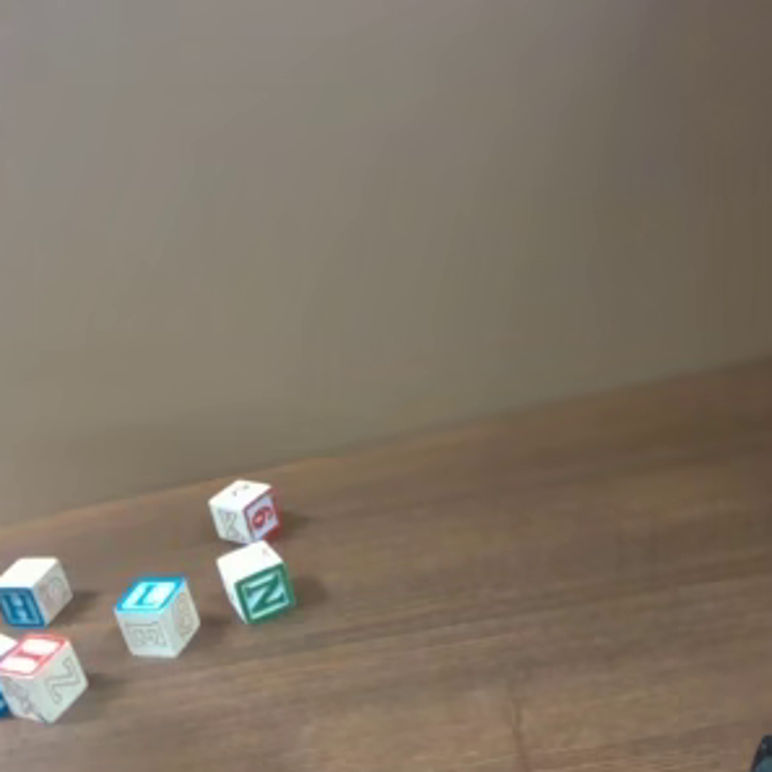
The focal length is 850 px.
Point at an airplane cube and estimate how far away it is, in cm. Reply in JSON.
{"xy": [29, 588], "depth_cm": 48.8}
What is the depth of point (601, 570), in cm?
43.3
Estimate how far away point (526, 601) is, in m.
0.421
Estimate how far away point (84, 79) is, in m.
0.536
